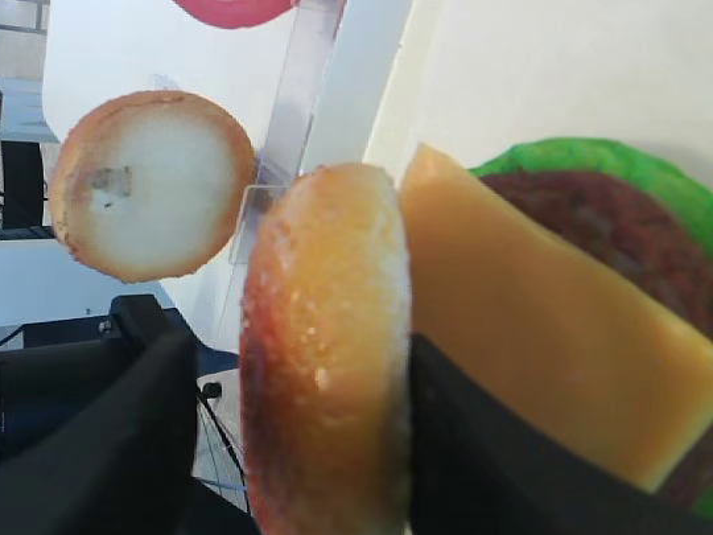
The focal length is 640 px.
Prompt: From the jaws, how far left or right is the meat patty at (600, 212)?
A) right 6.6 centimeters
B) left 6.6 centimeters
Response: A)

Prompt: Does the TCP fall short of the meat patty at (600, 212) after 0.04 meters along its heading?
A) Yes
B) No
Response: B)

